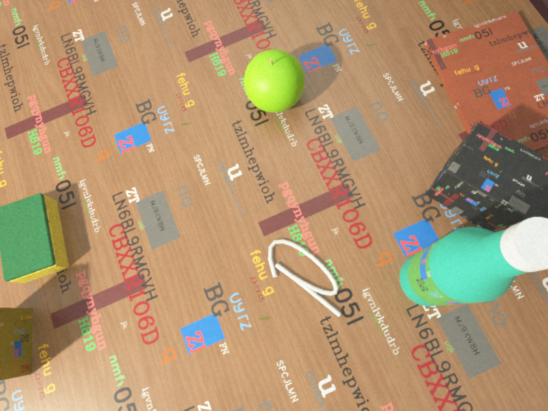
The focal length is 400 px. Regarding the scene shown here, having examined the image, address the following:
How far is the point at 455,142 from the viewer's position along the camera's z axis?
1.606 ft

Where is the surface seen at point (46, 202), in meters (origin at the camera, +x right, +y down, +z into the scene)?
(-0.280, -0.004, 0.487)

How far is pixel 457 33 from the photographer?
1.705 ft

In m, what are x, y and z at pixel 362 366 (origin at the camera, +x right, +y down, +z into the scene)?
(0.096, 0.175, 0.430)

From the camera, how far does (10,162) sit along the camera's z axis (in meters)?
0.54

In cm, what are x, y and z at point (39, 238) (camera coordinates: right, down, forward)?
(-27.6, 3.9, 46.6)

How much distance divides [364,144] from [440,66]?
0.14 meters

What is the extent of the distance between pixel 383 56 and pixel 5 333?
1.846 feet

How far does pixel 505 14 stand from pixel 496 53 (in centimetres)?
7.3

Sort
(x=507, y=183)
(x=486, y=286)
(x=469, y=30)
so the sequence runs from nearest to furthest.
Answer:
(x=486, y=286)
(x=507, y=183)
(x=469, y=30)

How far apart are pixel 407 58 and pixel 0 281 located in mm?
595

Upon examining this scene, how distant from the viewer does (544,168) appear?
39.2 centimetres

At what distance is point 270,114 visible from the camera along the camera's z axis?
52.2cm

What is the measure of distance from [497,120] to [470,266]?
10.98 inches

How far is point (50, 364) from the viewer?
458 millimetres

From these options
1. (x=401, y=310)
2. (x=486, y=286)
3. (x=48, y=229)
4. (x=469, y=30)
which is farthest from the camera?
(x=469, y=30)

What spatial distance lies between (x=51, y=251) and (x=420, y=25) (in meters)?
0.55

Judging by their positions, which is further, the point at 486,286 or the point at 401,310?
the point at 401,310

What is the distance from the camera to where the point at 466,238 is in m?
0.30

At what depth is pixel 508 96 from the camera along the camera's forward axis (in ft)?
1.61

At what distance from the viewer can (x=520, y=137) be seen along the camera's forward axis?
474 mm

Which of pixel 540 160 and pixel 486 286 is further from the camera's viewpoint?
pixel 540 160
